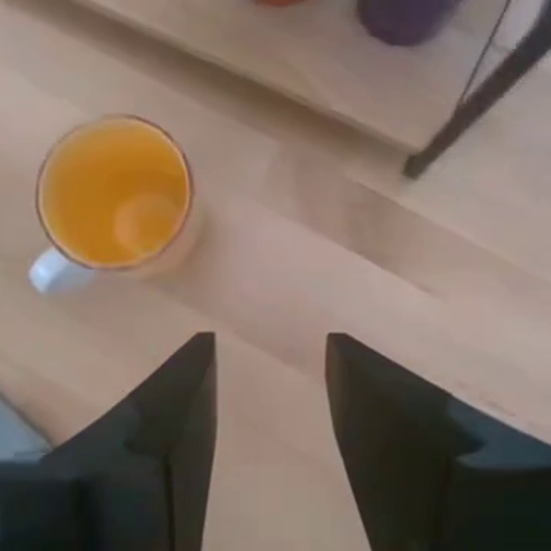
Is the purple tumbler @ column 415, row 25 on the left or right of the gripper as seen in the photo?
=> right
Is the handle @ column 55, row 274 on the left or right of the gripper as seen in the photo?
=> left
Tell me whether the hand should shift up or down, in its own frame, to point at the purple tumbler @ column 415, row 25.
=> up
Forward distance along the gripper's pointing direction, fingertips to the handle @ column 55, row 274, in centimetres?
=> 17.2
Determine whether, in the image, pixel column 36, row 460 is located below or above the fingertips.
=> below
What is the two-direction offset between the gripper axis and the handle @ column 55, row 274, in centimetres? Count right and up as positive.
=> [-11.3, -4.4]
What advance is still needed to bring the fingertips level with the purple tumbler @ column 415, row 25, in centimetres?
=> 24.5
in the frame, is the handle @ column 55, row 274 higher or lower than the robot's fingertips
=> higher
